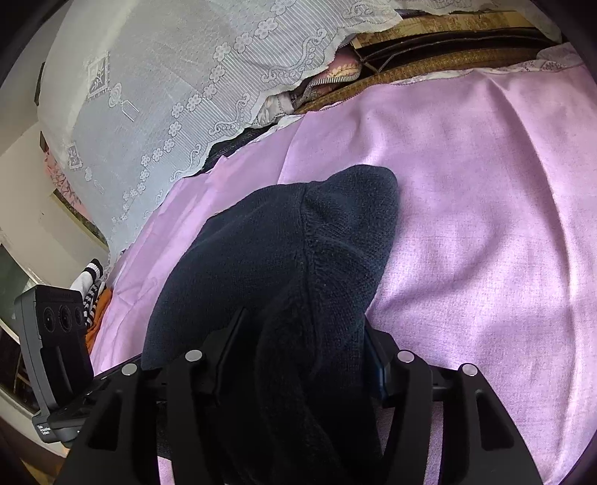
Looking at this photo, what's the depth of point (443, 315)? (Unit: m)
0.088
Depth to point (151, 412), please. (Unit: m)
0.053
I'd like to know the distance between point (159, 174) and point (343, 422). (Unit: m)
0.804
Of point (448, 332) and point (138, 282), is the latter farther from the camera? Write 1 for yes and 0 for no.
1
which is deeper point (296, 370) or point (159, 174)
point (159, 174)
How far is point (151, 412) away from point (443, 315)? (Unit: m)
0.126
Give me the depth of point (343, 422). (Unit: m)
0.078
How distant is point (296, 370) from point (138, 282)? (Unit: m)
0.438
